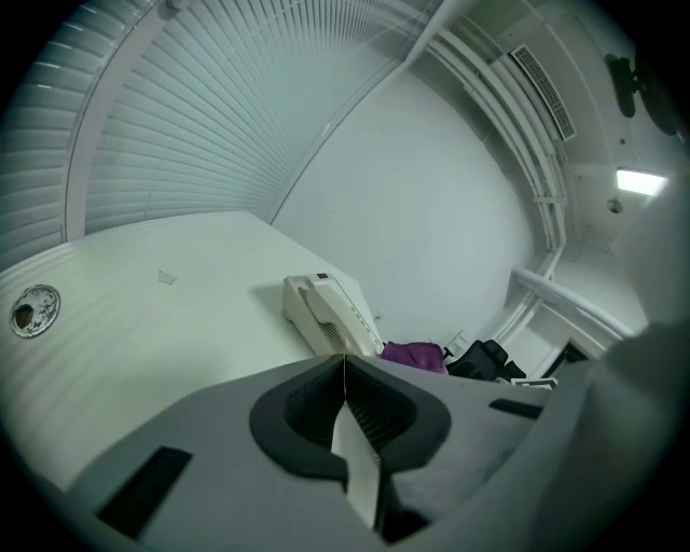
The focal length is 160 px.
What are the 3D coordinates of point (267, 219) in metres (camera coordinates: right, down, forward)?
(-0.570, -0.415, 1.095)

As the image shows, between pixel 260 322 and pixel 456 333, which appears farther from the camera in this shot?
pixel 456 333

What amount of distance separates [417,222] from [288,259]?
125.6cm

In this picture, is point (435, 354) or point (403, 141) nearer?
point (435, 354)

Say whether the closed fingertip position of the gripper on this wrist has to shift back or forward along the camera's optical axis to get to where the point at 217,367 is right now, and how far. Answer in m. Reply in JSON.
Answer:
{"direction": "forward", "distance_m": 0.027}

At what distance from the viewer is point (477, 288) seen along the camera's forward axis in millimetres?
1752

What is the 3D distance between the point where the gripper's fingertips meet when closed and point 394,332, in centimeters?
196.5

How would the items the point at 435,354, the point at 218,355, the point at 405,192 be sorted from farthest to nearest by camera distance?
the point at 405,192, the point at 435,354, the point at 218,355

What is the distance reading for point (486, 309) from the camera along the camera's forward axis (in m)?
1.95

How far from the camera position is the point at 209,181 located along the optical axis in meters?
0.35

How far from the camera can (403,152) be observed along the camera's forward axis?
1087 mm

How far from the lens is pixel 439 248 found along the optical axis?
4.844 ft

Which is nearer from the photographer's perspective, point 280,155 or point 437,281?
point 280,155

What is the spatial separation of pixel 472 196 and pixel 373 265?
1244 millimetres

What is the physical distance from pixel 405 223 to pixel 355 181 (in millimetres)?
564

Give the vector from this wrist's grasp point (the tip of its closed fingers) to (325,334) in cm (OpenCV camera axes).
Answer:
(-3.8, 3.4, 12.3)

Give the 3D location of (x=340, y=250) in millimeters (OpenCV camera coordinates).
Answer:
(-47, -216, 1381)

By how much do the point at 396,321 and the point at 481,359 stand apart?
1042 millimetres

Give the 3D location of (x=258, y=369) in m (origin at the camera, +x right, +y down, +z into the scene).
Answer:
(-0.107, 0.115, 0.169)

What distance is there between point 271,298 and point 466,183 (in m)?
1.86

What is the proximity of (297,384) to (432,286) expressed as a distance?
1862 mm

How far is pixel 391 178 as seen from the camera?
1163 mm

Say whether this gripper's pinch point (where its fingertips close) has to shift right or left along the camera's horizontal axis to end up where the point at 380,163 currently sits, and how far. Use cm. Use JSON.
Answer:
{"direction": "right", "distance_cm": 25.8}

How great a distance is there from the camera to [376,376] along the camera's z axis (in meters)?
0.07

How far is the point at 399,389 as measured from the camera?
2.44 inches

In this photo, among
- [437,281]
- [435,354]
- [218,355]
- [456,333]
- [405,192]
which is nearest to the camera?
[218,355]

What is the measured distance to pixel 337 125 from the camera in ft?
2.99
